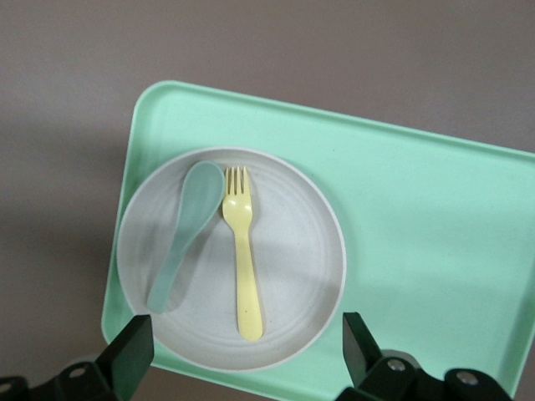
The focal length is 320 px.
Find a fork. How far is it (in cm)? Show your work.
Pixel: (236, 202)
Edges: (233, 167), (249, 339)
Size in the image = √((249 − 233)² + (339 − 167)²) = 173 px
Real size ≈ 16.0 cm
Distance = focal length × real size / size in the image = 320 × 16.0 / 173 = 29.6 cm
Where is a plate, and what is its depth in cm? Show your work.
Pixel: (298, 248)
Edges: (117, 258), (345, 258)
Size in the image = 345 − 117 = 228 px
Real size ≈ 20.2 cm
Distance = focal length × real size / size in the image = 320 × 20.2 / 228 = 28.4 cm
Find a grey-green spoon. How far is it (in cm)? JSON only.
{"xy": [203, 188], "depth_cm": 28.4}
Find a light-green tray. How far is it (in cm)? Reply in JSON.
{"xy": [435, 209], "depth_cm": 28.1}
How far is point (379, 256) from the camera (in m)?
0.291
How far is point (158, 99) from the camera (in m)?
0.296
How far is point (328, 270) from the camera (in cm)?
29.0
